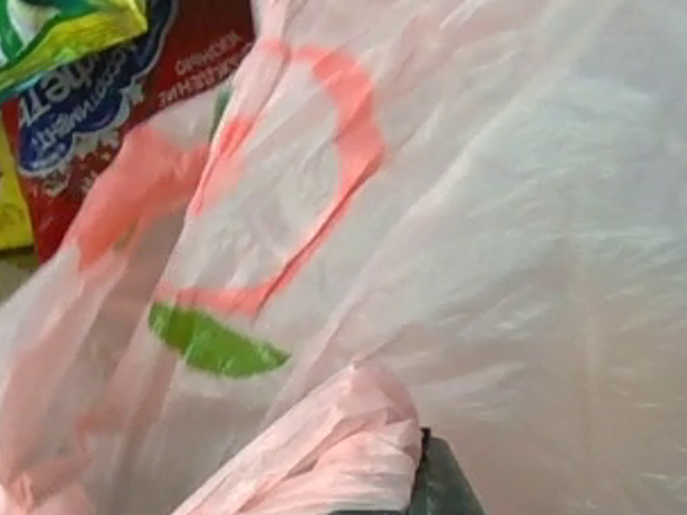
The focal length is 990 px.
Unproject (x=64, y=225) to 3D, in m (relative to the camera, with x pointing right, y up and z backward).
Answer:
(-0.141, 0.015, -0.516)

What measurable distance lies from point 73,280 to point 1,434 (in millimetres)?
34

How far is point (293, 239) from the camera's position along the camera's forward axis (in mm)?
197

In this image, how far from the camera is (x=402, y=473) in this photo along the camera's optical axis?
125 millimetres

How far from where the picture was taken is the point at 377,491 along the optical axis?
0.12 m

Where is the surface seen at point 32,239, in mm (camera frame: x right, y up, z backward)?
(-166, 9, -548)

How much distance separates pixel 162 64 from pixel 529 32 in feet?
0.99

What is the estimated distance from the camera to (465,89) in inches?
8.11

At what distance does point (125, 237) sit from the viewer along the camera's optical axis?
0.20m

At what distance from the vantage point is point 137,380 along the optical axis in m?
0.19

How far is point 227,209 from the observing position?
202 mm

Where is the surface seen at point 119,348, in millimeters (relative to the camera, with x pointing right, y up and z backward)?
(-43, -18, -195)

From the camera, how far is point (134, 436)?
187mm

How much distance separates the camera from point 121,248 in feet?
0.67
